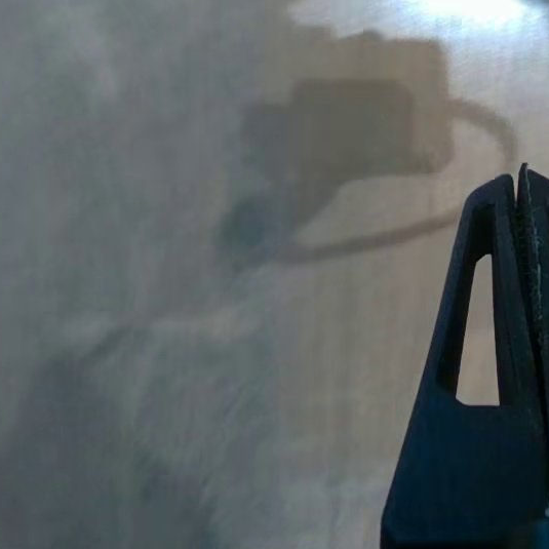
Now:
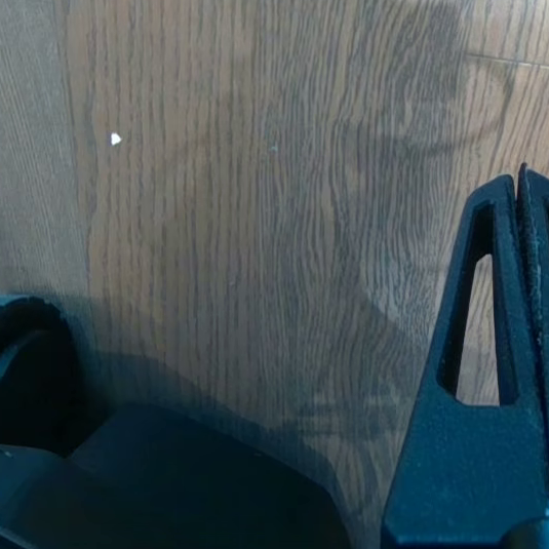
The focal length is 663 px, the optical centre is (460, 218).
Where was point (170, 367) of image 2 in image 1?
out of view
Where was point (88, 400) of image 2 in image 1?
out of view
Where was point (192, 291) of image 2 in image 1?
out of view
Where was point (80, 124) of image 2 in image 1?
out of view
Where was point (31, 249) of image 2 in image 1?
out of view
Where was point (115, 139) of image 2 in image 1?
out of view
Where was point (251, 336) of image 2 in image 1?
out of view
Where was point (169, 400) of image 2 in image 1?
out of view
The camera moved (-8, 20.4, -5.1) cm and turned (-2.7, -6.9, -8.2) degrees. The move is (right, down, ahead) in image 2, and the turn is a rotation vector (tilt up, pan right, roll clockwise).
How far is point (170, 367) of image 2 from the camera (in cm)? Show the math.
Same point in image 1: out of view, so can't triangulate
Estimated depth ≈ 51.4 cm
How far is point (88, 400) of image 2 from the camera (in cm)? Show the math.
Same point in image 1: out of view, so can't triangulate
Estimated depth ≈ 52.9 cm
